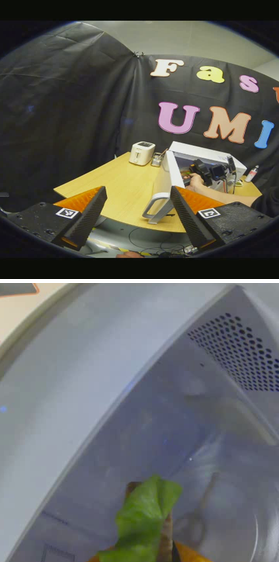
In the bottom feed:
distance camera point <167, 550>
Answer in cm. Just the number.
9.7
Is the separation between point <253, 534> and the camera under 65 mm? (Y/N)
N
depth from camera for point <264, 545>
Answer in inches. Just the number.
4.9
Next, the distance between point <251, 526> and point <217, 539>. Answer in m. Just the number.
0.037
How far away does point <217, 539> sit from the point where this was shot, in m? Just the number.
0.162
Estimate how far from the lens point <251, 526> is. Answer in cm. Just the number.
14.9
